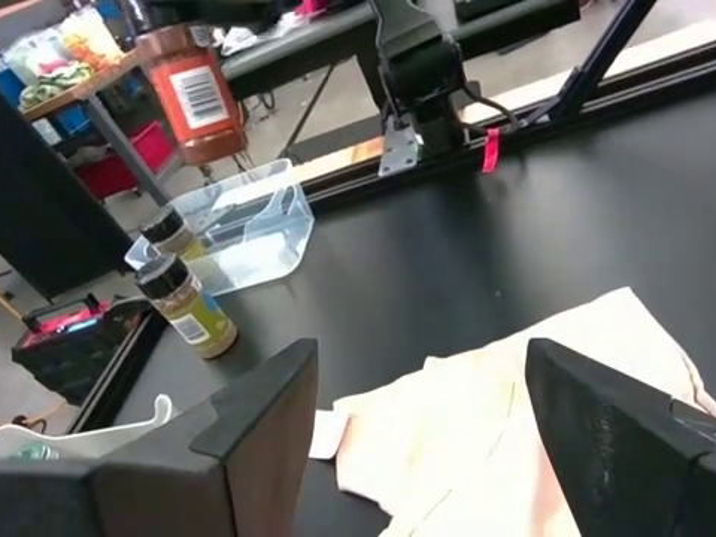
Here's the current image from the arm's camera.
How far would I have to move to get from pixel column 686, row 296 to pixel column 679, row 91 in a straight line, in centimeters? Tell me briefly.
The distance from pixel column 686, row 296 to pixel column 679, row 91 is 30.1 cm.
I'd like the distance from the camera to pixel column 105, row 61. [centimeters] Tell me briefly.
From where the picture was taken, pixel column 105, row 61 is about 274.3 cm away.
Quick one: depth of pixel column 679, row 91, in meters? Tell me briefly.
Pixel column 679, row 91 sits 0.494 m from the camera.
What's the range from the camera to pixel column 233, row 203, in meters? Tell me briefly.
Pixel column 233, row 203 is at a depth of 0.667 m.
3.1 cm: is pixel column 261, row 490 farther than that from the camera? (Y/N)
Y
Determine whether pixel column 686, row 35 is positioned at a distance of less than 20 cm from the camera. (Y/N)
N
